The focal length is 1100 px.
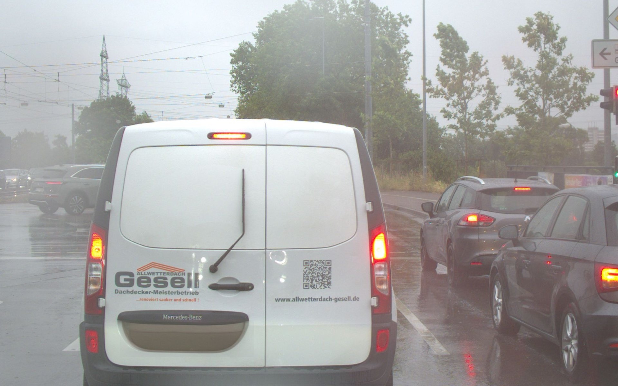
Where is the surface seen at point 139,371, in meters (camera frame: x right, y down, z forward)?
(-0.87, 0.95, 5.75)

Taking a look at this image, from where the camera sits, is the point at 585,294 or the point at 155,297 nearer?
the point at 155,297

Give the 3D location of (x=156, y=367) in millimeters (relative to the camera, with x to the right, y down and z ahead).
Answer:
(-780, 923, 5727)

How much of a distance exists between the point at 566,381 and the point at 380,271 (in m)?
2.17

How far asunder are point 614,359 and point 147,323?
3.26 meters

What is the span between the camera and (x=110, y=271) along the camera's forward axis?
579 cm

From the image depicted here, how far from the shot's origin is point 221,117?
5782 millimetres

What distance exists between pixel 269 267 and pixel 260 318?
0.27m

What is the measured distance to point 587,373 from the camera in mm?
7626

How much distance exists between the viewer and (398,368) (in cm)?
579

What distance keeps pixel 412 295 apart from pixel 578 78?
35828mm

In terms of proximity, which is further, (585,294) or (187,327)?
(585,294)

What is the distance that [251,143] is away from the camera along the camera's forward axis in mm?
5820

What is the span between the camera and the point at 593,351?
7492 millimetres

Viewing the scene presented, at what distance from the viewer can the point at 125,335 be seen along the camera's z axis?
5.77m

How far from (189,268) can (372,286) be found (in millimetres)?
967

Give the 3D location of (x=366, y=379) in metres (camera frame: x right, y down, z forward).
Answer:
(0.32, 1.00, 5.87)

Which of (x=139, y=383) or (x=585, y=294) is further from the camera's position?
(x=585, y=294)

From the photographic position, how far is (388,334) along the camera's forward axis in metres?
5.85

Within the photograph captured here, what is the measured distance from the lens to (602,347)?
735 centimetres

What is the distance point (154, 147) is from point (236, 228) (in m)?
0.62
